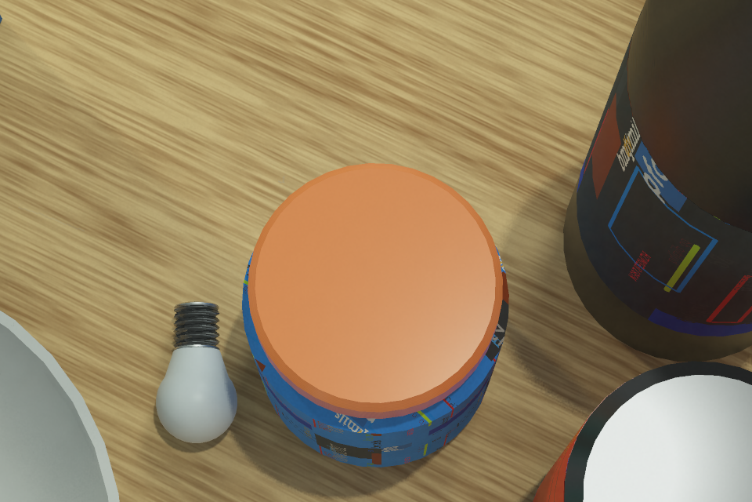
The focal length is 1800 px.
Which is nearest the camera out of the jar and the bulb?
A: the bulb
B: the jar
B
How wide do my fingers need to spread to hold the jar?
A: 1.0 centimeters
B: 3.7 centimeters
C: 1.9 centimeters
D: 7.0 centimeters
D
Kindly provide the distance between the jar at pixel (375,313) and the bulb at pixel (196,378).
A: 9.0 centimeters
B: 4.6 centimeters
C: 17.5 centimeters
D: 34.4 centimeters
A
